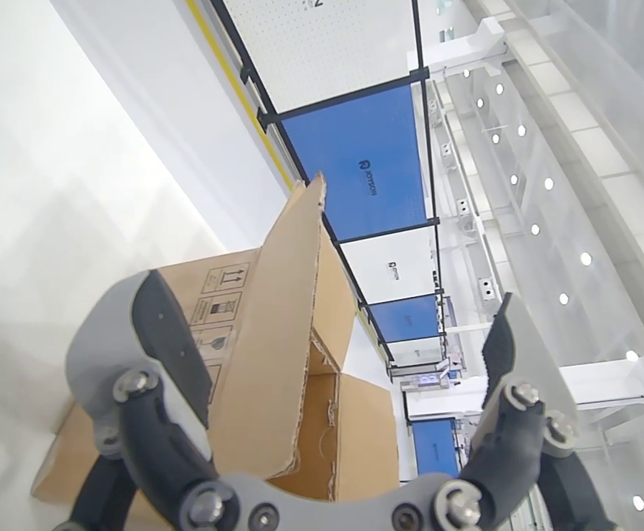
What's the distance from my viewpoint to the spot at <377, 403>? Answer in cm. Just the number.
59.6
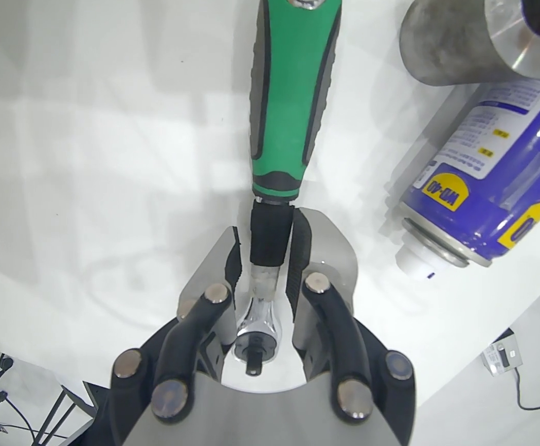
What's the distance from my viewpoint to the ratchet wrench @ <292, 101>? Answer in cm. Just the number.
8.3
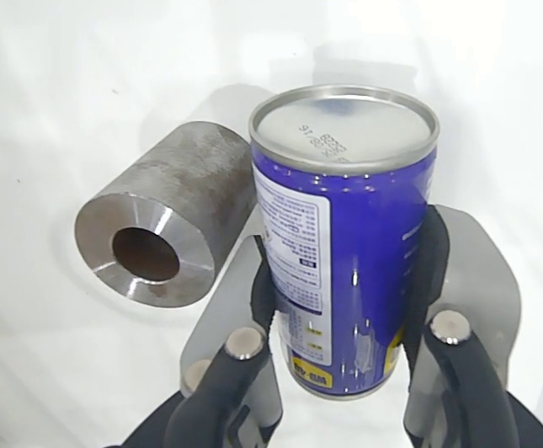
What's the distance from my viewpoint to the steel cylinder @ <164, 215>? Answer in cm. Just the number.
10.6
